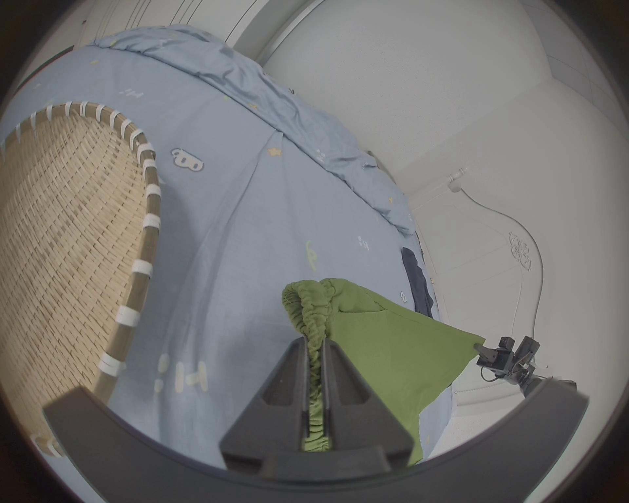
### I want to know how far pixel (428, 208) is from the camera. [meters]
1.076 meters.

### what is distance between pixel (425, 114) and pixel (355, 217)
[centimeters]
147.4 centimeters.

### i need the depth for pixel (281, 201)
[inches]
11.0 inches.

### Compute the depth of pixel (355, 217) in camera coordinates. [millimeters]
461 millimeters.

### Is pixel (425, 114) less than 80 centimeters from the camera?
Nope.

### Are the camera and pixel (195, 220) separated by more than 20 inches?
Nope.

